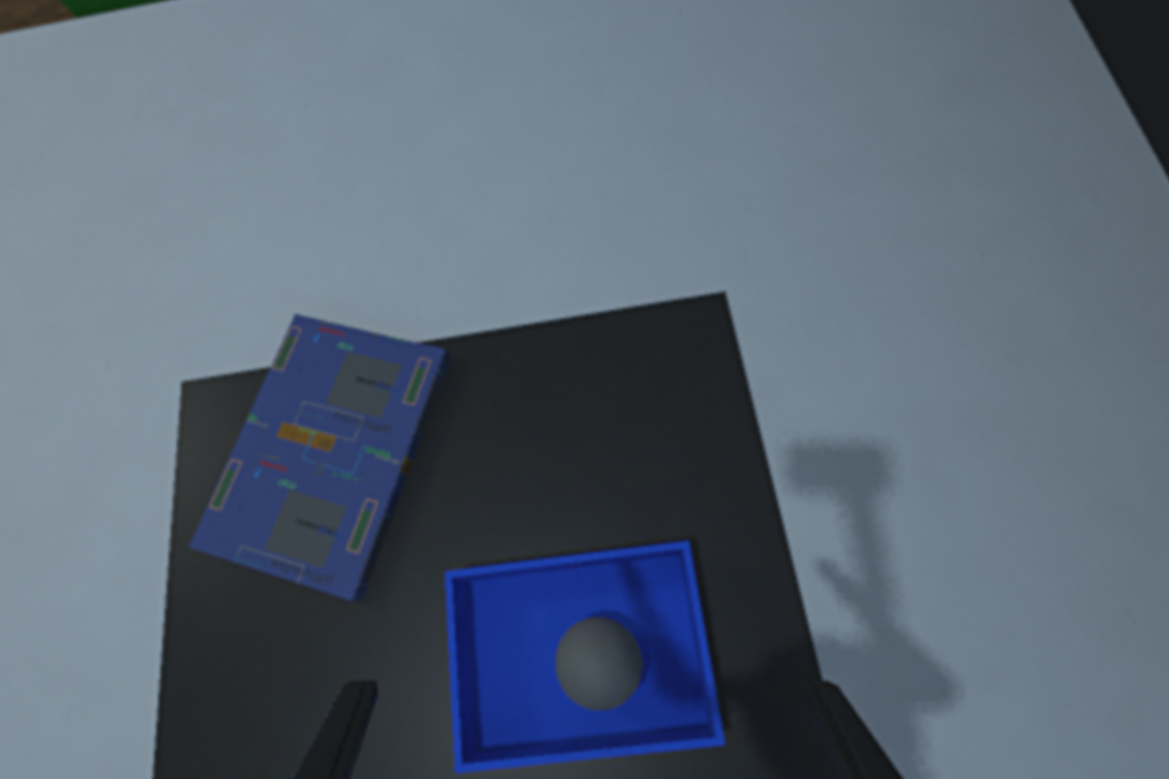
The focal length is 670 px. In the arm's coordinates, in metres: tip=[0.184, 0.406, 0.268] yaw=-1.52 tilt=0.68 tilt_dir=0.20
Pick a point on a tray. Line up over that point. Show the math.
Tray: pixel (526, 634)
Spot straight below the gripper: (614, 654)
Error right in the picture ≈ -0.063 m
Error up in the picture ≈ 0.011 m
Picture right, in the arm's axes = (cos(yaw), sin(yaw)) = (cos(-1.52), sin(-1.52)) = (0.051, -0.999)
Picture up, in the arm's axes = (-sin(yaw), cos(yaw)) = (0.999, 0.051)
Move = error right × picture right + error up × picture up = -0.063 × (0.051, -0.999) + 0.011 × (0.999, 0.051) = (0.008, 0.063) m
New position = tip + move = (0.184, 0.406) + (0.008, 0.063) = (0.192, 0.469) m
Length of the move = √(0.008² + 0.063²) = 0.064 m
Lined up before moving (within 0.02 m)? 0.064 ≥ 0.02, so no
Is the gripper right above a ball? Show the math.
Ball: pixel (599, 663)
Spot straight below the gripper: (614, 654)
Error right in the picture ≈ -0.009 m
Error up in the picture ≈ -0.005 m
Picture right, in the arm's axes = (cos(yaw), sin(yaw)) = (cos(-1.52), sin(-1.52)) = (0.051, -0.999)
Picture up, in the arm's axes = (-sin(yaw), cos(yaw)) = (0.999, 0.051)
Move = error right × picture right + error up × picture up = -0.009 × (0.051, -0.999) + (-0.005) × (0.999, 0.051) = (-0.005, 0.009) m
New position = tip + move = (0.184, 0.406) + (-0.005, 0.009) = (0.179, 0.415) m
Length of the move = √((-0.005)² + 0.009²) = 0.010 m
Lined up (within 0.02 m)? 0.010 < 0.02, so yes
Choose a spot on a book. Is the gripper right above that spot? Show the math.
Book: pixel (324, 455)
Spot straight below the gripper: (614, 654)
Error right in the picture ≈ -0.219 m
Error up in the picture ≈ 0.139 m
Picture right, in the arm's axes = (cos(yaw), sin(yaw)) = (cos(-1.52), sin(-1.52)) = (0.051, -0.999)
Picture up, in the arm's axes = (-sin(yaw), cos(yaw)) = (0.999, 0.051)
Move = error right × picture right + error up × picture up = -0.219 × (0.051, -0.999) + 0.139 × (0.999, 0.051) = (0.128, 0.226) m
New position = tip + move = (0.184, 0.406) + (0.128, 0.226) = (0.312, 0.632) m
Length of the move = √(0.128² + 0.226²) = 0.260 m
Lined up (within 0.02 m)? 0.260 ≥ 0.02, so no
